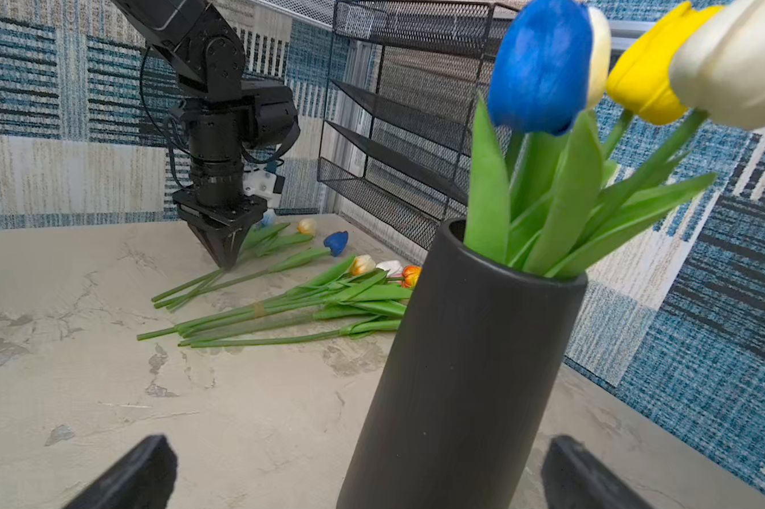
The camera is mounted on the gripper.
### Measuring the gap starting at the tall black vase and ending at the gripper, which direction would the ruler point, from the camera's view, left or right? Return JSON.
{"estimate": "left"}

### Would a sideways shift to the camera's right take the gripper toward or away from the tall black vase? Return JSON.
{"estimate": "toward"}

